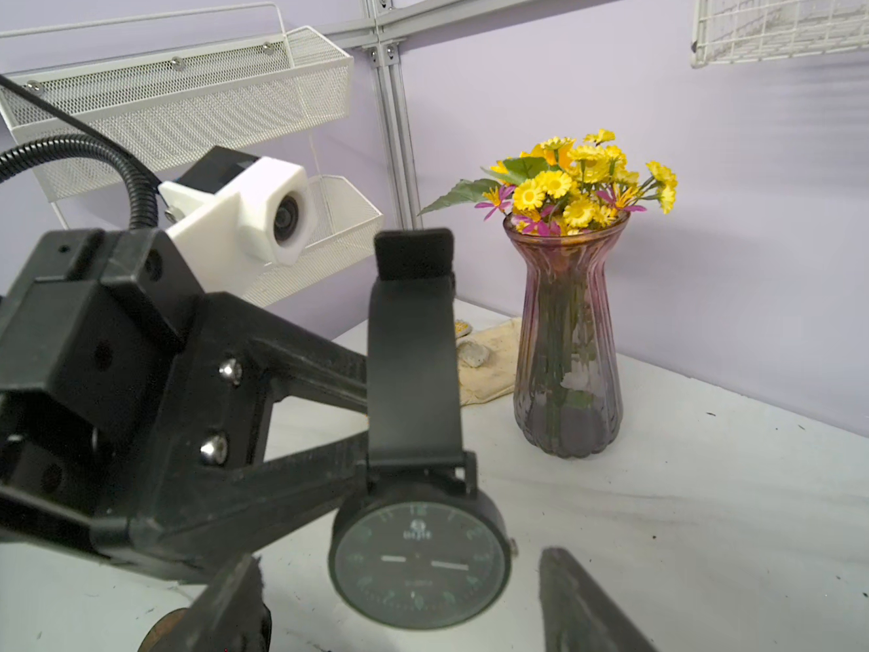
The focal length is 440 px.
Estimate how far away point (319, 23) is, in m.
0.629
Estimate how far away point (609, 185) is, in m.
0.331
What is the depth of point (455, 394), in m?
0.090
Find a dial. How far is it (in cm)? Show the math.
Location: (418, 554)
Endpoints: (330, 556), (509, 556)
Span in pixels = 509 - 330 = 179 px
Physical span ≈ 3.8 cm
Distance from the camera = focal length × physical span / span in pixels = 440 × 3.8 / 179 = 9.3 cm
